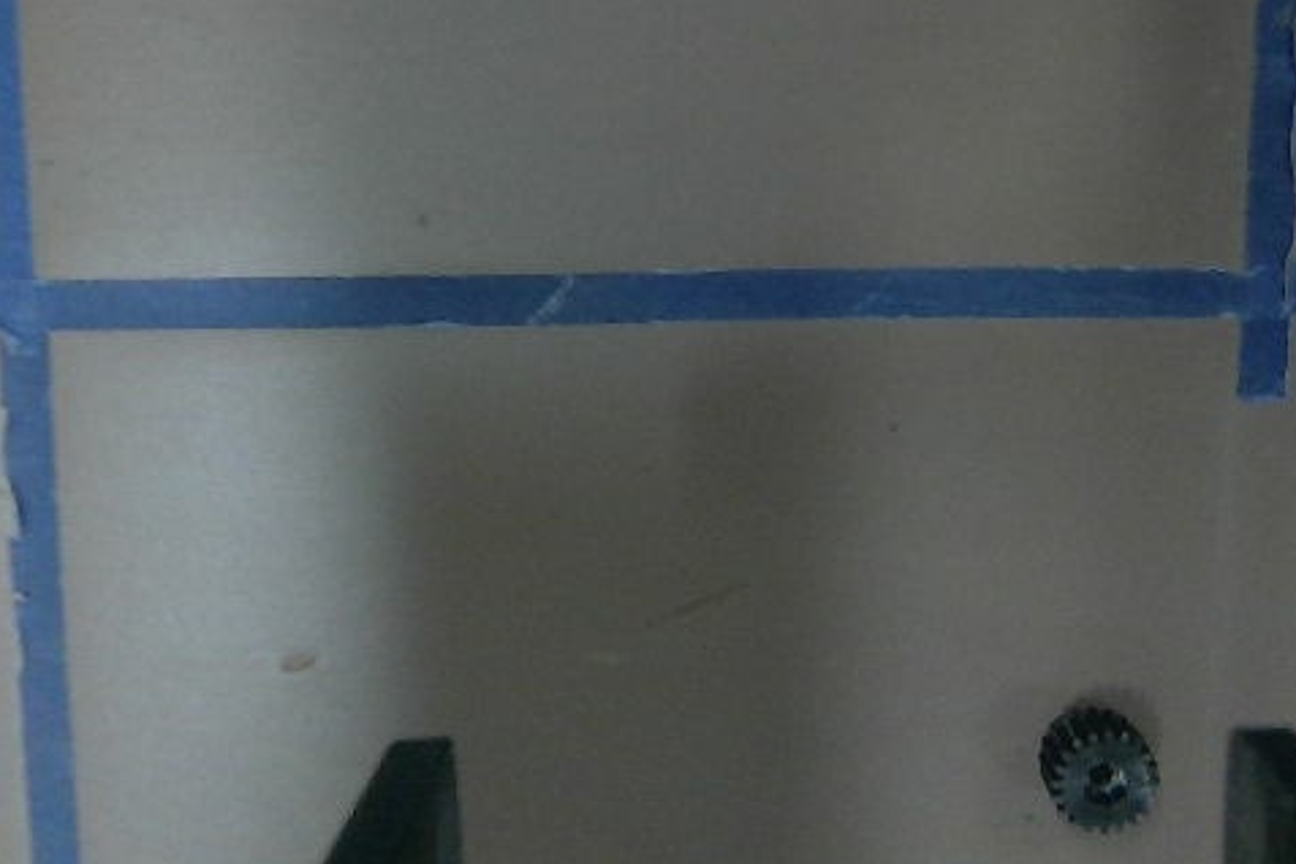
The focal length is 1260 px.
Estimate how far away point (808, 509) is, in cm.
25.0
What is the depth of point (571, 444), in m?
0.247
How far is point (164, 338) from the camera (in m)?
0.244
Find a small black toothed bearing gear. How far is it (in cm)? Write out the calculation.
Location: (1099, 764)
Edges: (1069, 710), (1126, 824)
Span in the image = sqrt((1126 - 1069)^2 + (824 - 710)^2) = 127 px
Real span ≈ 2.7 cm
Distance = focal length * real span / span in the image = 1260 * 2.7 / 127 = 26.8 cm
